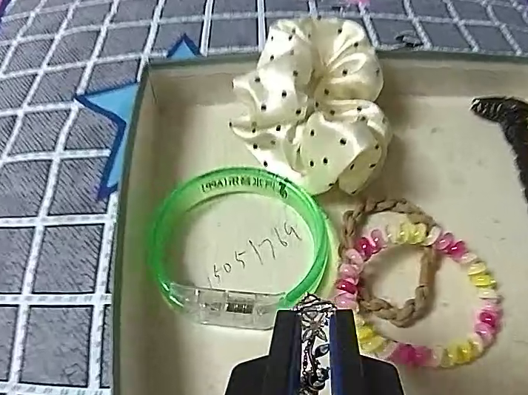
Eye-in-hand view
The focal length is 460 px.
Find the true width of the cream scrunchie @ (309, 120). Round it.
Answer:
6 centimetres
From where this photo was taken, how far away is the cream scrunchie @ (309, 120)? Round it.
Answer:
19 centimetres
